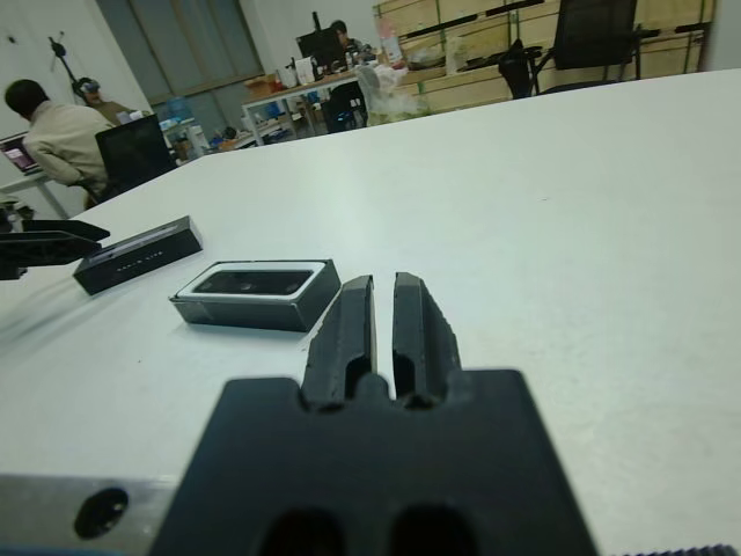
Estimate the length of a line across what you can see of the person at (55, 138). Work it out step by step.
True span ≈ 37.1 cm
Edge pixels: (42, 166), (71, 105)
Span in pixels = √((71 - 42)² + (166 - 105)²) = 68 px
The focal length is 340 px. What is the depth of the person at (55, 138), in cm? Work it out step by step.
Depth = focal length · true span / span in pixels = 340 · 37.1 / 68 = 185.5 cm
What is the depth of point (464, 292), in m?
0.200
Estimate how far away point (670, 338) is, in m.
0.142
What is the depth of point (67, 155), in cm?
179.6
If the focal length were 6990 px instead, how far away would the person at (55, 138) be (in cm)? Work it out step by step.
Depth = focal length · true span / span in pixels = 6990 · 37.1 / 68 = 3813.7 cm
